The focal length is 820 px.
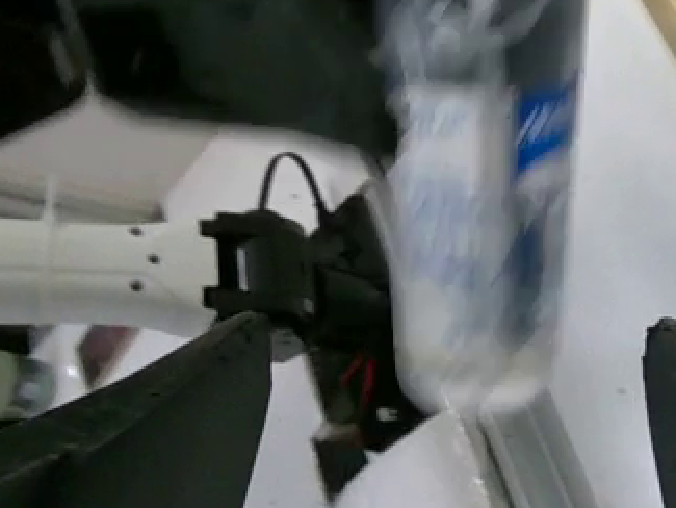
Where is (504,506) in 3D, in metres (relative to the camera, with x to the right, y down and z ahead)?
(0.104, 0.159, 0.507)

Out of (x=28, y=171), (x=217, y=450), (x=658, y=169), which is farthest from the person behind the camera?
(x=28, y=171)

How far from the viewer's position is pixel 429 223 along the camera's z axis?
0.133 m

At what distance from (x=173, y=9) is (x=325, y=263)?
507mm

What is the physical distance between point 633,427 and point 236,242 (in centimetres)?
26.8

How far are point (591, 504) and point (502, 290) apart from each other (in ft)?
1.225

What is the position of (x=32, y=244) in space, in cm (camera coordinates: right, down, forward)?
(-16.6, -0.6, 48.7)

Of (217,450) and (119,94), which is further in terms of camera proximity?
(119,94)

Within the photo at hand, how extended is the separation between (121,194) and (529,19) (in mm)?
818

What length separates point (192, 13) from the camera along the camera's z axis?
6.07 inches

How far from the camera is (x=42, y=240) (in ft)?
1.612

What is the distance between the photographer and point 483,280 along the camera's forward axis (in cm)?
13.3

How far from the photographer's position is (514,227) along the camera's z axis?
0.425ft

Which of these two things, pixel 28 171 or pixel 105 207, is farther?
pixel 105 207

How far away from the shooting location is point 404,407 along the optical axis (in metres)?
0.583

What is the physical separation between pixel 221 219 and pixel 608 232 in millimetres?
243

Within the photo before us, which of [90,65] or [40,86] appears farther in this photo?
[40,86]

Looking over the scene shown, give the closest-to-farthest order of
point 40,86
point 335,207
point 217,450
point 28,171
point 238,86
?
point 217,450 < point 238,86 < point 40,86 < point 335,207 < point 28,171

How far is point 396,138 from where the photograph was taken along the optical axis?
128 millimetres

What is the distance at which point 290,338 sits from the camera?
1.787 feet

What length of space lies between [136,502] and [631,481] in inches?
15.81

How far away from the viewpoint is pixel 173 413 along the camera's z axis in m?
0.111

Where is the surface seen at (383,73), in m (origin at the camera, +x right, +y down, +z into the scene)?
(0.007, -0.027, 0.122)
